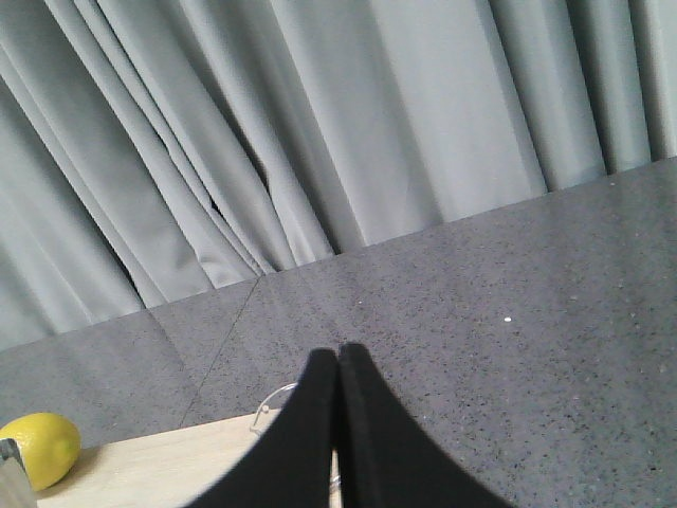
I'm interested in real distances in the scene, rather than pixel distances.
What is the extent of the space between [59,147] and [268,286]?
0.338m

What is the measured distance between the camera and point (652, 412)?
333 millimetres

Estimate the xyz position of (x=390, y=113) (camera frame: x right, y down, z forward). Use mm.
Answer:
(61, -164, 657)

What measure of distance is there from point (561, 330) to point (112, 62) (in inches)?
23.36

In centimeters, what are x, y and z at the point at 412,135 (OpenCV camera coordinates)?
(9.0, -13.9, 67.2)

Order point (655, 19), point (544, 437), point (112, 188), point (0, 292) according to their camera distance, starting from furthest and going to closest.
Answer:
point (0, 292), point (112, 188), point (655, 19), point (544, 437)

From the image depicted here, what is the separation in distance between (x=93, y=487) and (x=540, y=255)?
47.2 cm

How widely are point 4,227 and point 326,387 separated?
0.891 meters

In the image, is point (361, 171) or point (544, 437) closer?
point (544, 437)

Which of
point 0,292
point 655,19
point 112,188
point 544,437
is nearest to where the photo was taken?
point 544,437

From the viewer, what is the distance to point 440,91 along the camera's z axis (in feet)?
2.078

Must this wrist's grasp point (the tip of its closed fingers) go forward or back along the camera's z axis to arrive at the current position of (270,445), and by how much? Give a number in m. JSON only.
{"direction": "back", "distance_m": 0.041}

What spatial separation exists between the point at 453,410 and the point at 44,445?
343mm

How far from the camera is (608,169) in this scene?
2.167ft

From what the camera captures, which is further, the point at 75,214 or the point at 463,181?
the point at 75,214

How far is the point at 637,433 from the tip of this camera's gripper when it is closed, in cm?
28.9

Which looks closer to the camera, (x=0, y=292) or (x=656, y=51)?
(x=656, y=51)

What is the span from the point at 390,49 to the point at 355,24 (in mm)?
50

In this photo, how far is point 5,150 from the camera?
2.394 feet

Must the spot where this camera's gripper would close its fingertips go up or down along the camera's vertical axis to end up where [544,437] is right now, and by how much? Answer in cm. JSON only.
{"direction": "down", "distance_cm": 9.7}

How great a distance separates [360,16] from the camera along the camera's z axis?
0.614 metres

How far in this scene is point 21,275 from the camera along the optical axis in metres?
0.857

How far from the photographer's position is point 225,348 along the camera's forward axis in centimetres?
61.7

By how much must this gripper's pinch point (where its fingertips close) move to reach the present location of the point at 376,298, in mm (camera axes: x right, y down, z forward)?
(38, 32, 472)

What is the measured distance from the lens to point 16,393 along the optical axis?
2.395ft

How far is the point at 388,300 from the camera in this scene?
576mm

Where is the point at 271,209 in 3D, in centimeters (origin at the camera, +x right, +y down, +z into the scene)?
(-10.2, -4.9, 73.9)
